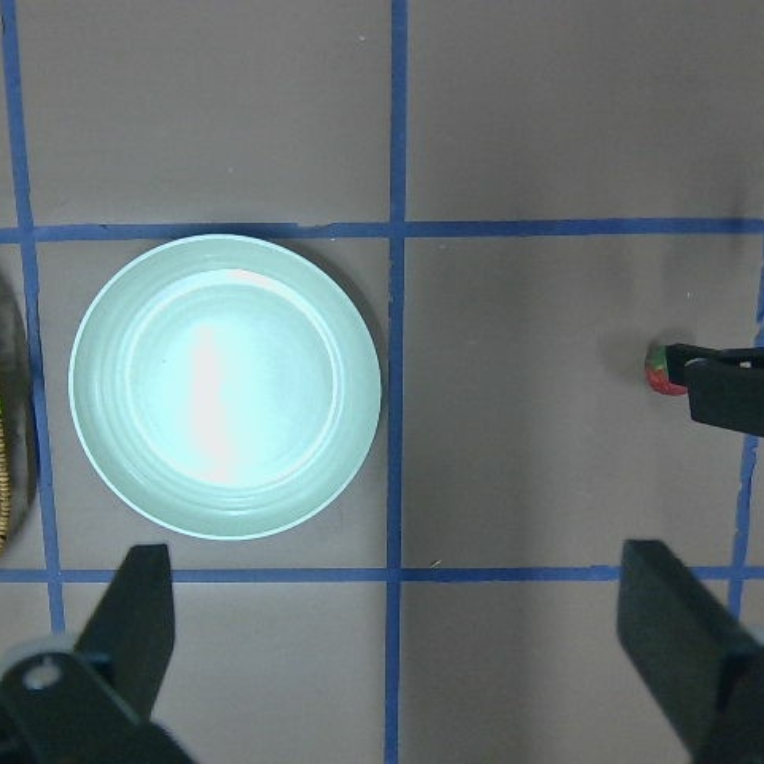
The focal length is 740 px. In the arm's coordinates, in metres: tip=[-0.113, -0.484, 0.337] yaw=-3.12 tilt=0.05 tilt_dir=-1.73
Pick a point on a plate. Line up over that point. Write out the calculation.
Plate: at (226, 373)
Spot straight below the gripper: (366, 359)
Gap right in the image ≈ -0.092 m
Gap up in the image ≈ -0.010 m
Image right, in the arm's axes = (cos(yaw), sin(yaw)) = (cos(-3.12), sin(-3.12)) = (-1.000, -0.022)
Image up, in the arm's axes = (-sin(yaw), cos(yaw)) = (0.022, -1.000)
Move = gap right * image right + gap up * image up = -0.092 * (-1.000, -0.022) + (-0.010) * (0.022, -1.000) = (0.092, 0.012) m
New position = tip + move = (-0.113, -0.484) + (0.092, 0.012) = (-0.021, -0.472) m
Length of the move = sqrt(0.092^2 + 0.012^2) = 0.093 m
Lined up before the move (within 0.02 m)? 0.093 >= 0.02, so no
